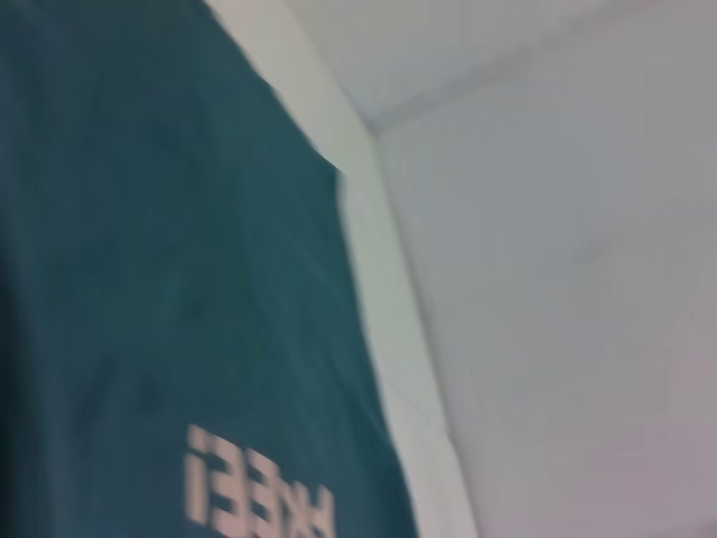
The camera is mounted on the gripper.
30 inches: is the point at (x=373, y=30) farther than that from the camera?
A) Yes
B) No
A
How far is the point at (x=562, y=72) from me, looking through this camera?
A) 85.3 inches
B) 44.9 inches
B
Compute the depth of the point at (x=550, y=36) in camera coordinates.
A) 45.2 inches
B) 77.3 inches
A
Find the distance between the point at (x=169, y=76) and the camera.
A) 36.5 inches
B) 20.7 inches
B
